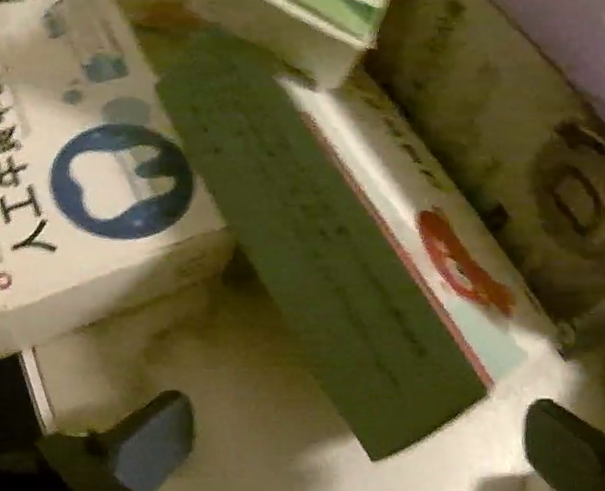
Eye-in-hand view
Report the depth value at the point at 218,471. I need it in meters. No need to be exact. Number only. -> 0.15
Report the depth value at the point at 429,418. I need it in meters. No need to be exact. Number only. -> 0.13
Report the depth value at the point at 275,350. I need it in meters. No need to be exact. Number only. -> 0.18
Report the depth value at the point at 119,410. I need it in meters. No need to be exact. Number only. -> 0.15
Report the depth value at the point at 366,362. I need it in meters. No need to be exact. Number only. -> 0.14
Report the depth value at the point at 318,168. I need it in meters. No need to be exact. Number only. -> 0.15
